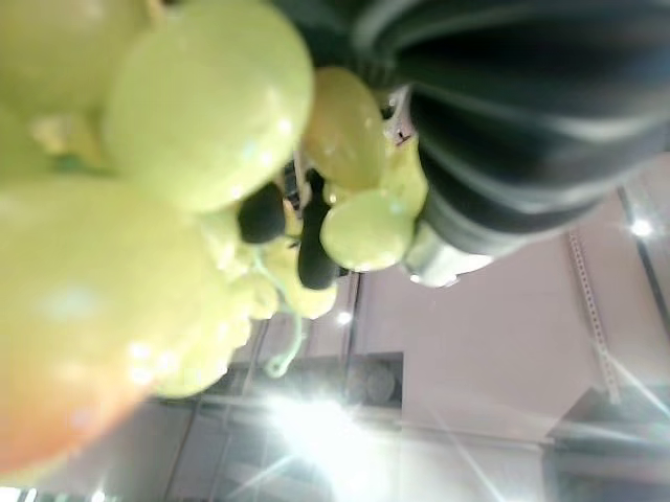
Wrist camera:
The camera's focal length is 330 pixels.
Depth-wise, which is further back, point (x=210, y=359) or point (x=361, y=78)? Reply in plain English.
Point (x=210, y=359) is the farther one.

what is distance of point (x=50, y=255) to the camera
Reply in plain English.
About 6.1cm.

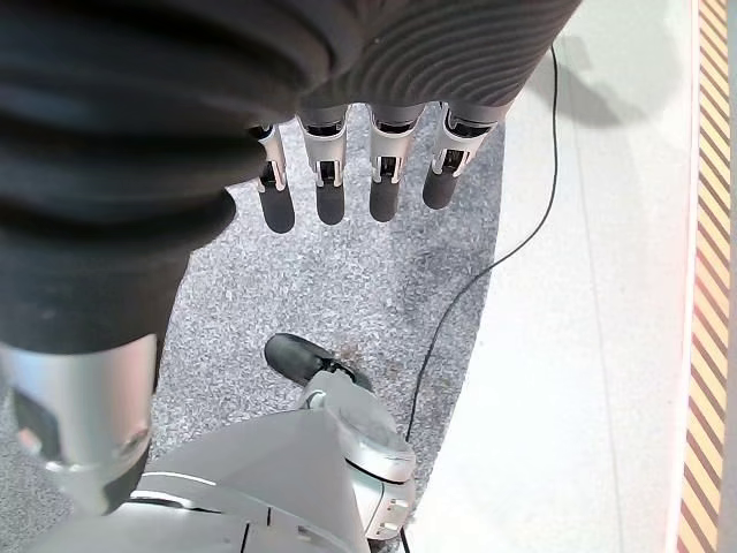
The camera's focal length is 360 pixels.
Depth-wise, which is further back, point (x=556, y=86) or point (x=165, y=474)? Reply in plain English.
Point (x=556, y=86) is the farther one.

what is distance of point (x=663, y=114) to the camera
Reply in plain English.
About 89.1cm.

